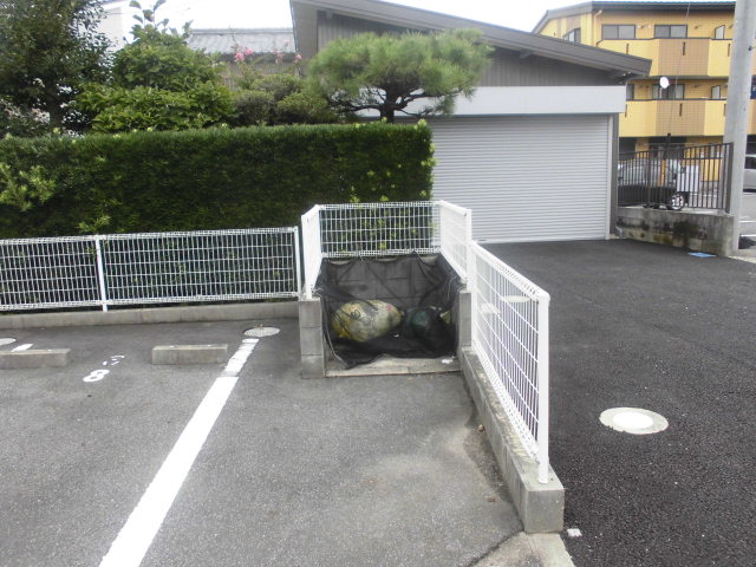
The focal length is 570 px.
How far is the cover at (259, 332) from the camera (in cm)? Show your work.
Opposite edges: (243, 334), (280, 330)
Actual size ~ 35.4 cm
Apparent size = sqrt((280 - 243)**2 + (334 - 330)**2) = 37 px
Distance from the camera = focal length * actual size / apparent size = 570 * 35.4 / 37 = 545.4 cm
